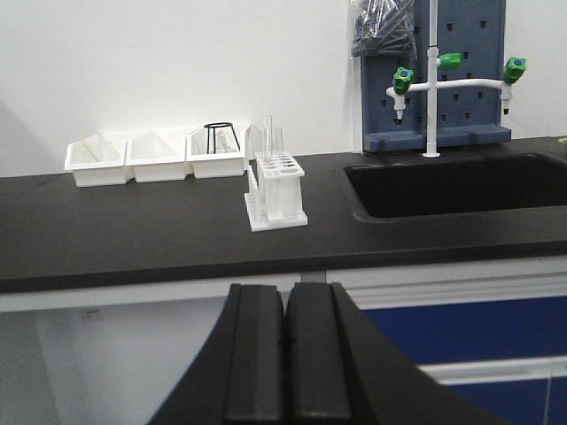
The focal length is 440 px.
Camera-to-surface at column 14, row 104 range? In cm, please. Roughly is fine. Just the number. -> 132
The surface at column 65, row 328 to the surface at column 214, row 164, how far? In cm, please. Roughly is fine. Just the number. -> 55
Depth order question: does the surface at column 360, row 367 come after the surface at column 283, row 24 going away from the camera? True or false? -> false
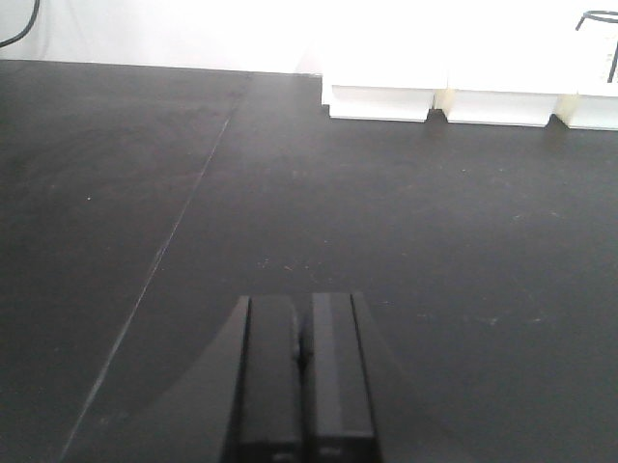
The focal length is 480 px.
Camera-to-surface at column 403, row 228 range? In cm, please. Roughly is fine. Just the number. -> 42
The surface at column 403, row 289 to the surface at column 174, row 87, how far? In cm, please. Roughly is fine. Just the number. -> 53
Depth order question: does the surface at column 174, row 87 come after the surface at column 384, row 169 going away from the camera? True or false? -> true
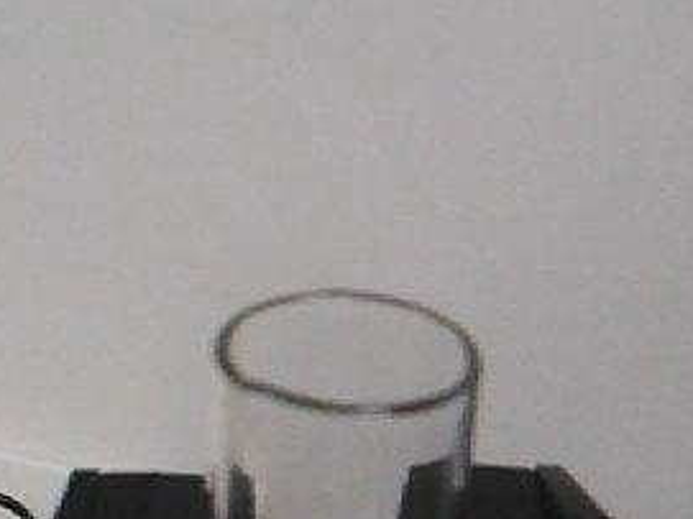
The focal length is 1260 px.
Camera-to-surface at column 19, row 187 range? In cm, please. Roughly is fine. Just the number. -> 67
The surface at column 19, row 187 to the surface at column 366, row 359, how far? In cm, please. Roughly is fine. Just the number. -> 59
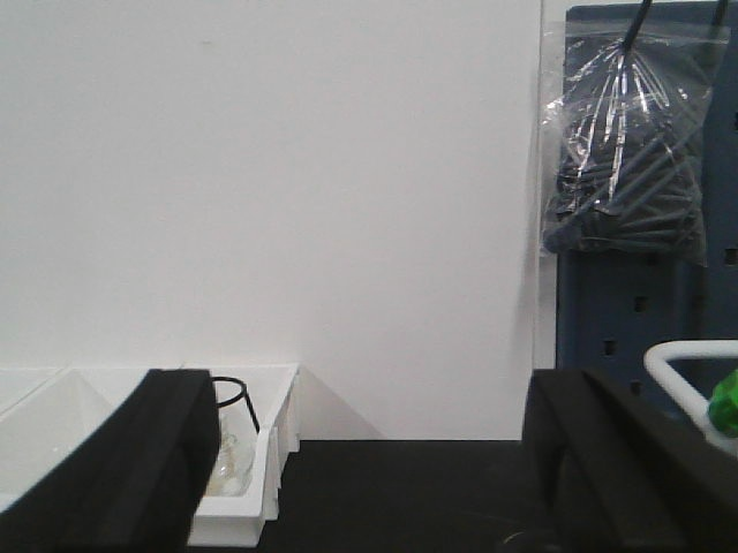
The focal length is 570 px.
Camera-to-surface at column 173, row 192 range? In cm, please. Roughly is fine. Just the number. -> 72
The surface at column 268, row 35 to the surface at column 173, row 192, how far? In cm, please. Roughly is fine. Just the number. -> 23
